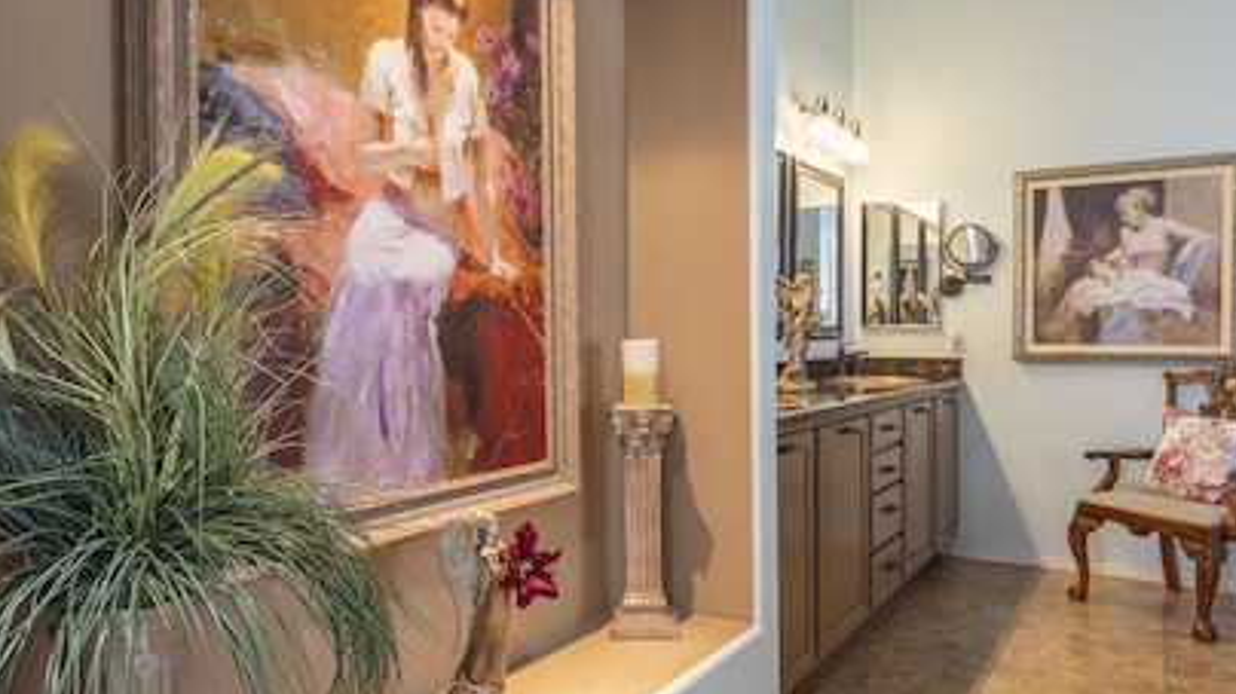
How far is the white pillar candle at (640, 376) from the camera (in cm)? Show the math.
Edge pixels: (640, 337), (640, 406)
Real size ≈ 15.9 cm
Size in pixels = 406 - 337 = 69 px
Focal length ≈ 810 px
Distance = focal length * real size / size in pixels = 810 * 15.9 / 69 = 186.7 cm
